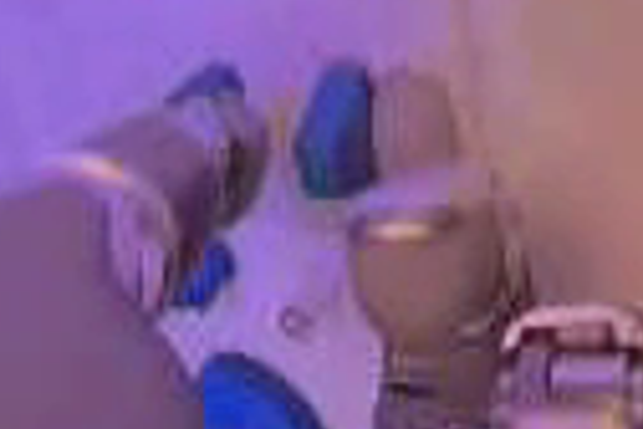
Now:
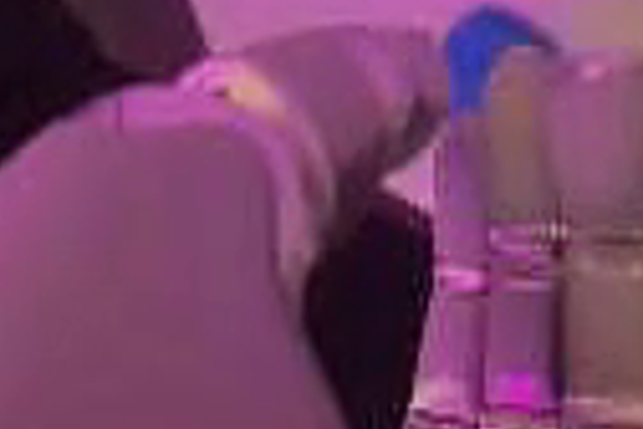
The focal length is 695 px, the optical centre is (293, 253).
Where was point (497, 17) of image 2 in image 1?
[233, 359]
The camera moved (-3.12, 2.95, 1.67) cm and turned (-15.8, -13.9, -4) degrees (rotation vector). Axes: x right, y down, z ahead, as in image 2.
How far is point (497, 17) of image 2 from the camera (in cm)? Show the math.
In image 1: (233, 359)
Lens distortion: too large to triangulate
Depth: about 22.1 cm
